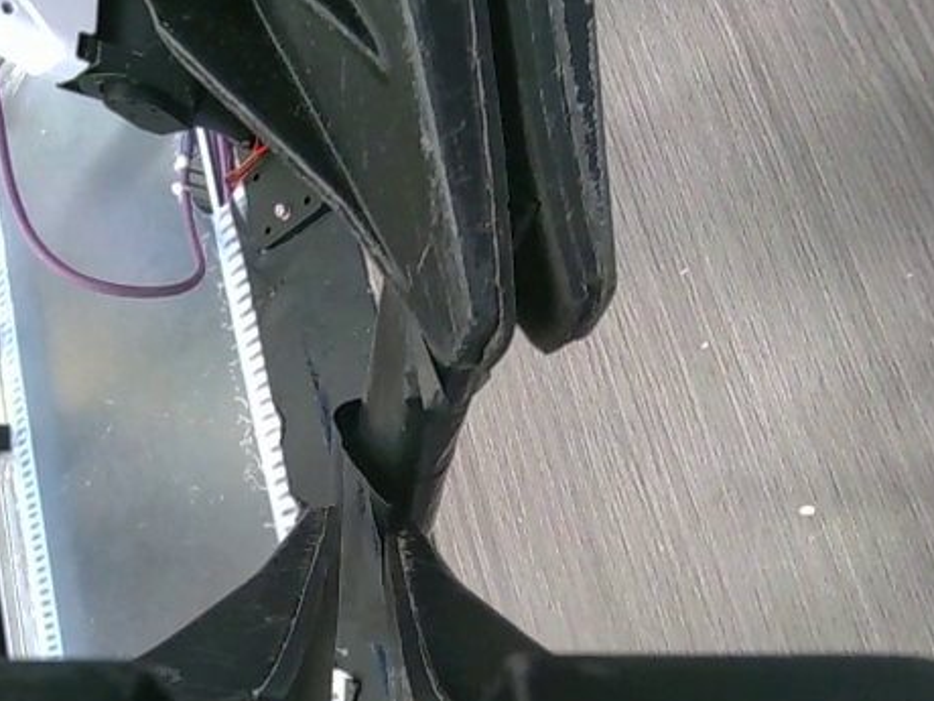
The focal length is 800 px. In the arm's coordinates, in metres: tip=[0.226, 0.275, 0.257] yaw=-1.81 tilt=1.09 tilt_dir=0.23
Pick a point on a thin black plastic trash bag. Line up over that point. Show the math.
Thin black plastic trash bag: pixel (401, 429)
Going straight down, the gripper lands at: (747, 499)
Offset right in the picture ≈ 0.017 m (measured in the arm's xy plane; from this camera angle, the point appears left of the landing spot)
Offset up in the picture ≈ 0.019 m
Picture right, in the arm's axes = (cos(yaw), sin(yaw)) = (cos(-1.81), sin(-1.81)) = (-0.237, -0.972)
Picture up, in the arm's axes = (-sin(yaw), cos(yaw)) = (0.972, -0.237)
Move = offset right × picture right + offset up × picture up = 0.017 × (-0.237, -0.972) + 0.019 × (0.972, -0.237) = (0.014, -0.021) m
New position = tip + move = (0.226, 0.275) + (0.014, -0.021) = (0.240, 0.254) m
Length of the move = √(0.014² + (-0.021)²) = 0.025 m
Lined up already (within 0.02 m)? 0.025 ≥ 0.02, so no
